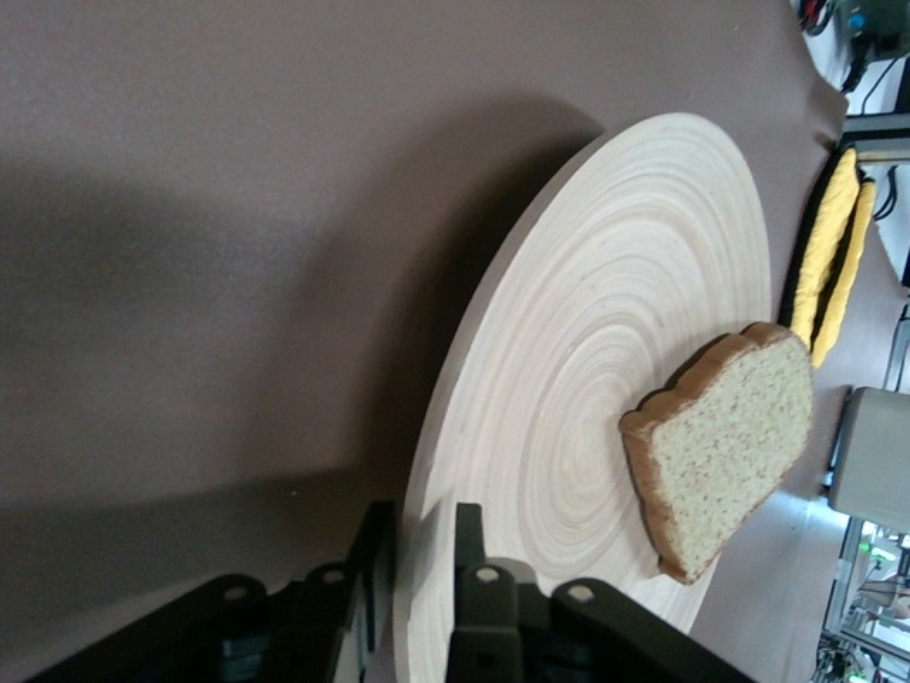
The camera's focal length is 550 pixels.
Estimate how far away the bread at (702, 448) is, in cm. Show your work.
Real size ≈ 14.4 cm
Opposite edges: (643, 518), (797, 337)
Size in pixels = √((797 - 643)² + (518 - 337)²) = 238 px
Depth = focal length × real size / size in pixels = 550 × 14.4 / 238 = 33.3 cm
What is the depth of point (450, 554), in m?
0.168
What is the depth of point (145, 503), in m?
0.134
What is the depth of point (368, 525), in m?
0.146
